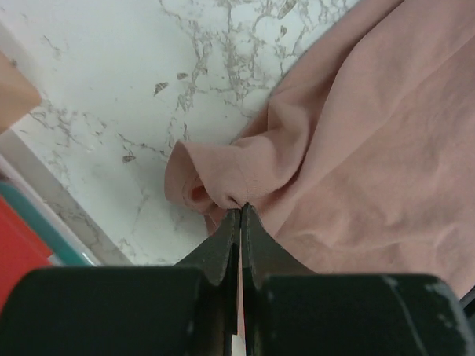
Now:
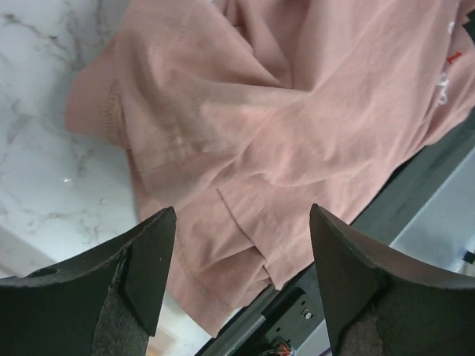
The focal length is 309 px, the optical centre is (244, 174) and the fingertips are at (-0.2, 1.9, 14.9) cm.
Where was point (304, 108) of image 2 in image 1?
[349, 177]
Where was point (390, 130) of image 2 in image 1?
out of view
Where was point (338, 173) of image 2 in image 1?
[407, 237]
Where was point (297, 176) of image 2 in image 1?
[357, 240]
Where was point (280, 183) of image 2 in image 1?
[340, 246]
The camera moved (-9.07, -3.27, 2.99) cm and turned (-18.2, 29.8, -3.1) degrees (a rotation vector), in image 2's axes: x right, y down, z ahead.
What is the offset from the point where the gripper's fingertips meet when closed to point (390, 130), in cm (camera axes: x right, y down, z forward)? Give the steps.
Same point in image 1: out of view, so can't triangulate
Depth ≈ 29.6 cm
Right of the camera = (x − centre x) × depth ÷ focal length = (390 − 244) × 29.6 ÷ 309 = 14.0 cm
Down from the camera = (y − centre y) × depth ÷ focal length = (130 − 174) × 29.6 ÷ 309 = -4.2 cm
Offset = (right, down, depth) − fingertips = (14.0, -4.2, 29.6) − (-0.2, 1.9, 14.9) = (14.2, -6.1, 14.7) cm
Is that point where the fingertips would close? no
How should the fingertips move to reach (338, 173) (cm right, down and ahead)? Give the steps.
Same point in image 1: (407, 237)
Lens distortion: small
Without the rotation = (407, 237) rotated by (18.2, -29.8, 3.1) degrees = (231, 138)
Shift in x = 231 − 338 = -107 px
Pixels from centre = 231 − 244 = -13 px
Depth = (focal length × move right − pixels from centre × move ahead) ÷ shift = (309 × (-9.07) − (-13) × 2.99) ÷ (-107) = (-2802.63 − (-38.87)) ÷ (-107) = -2763.76 ÷ (-107) = 25.8 cm
Right of the camera = (x − centre x) × depth ÷ focal length = (338 − 244) × 25.8 ÷ 309 = 7.8 cm
Down from the camera = (y − centre y) × depth ÷ focal length = (173 − 174) × 25.8 ÷ 309 = -0.1 cm
Offset = (right, down, depth) − fingertips = (7.8, -0.1, 25.8) − (-0.2, 1.9, 14.9) = (8.0, -2.0, 10.9) cm
Is that point where the fingertips would close? no
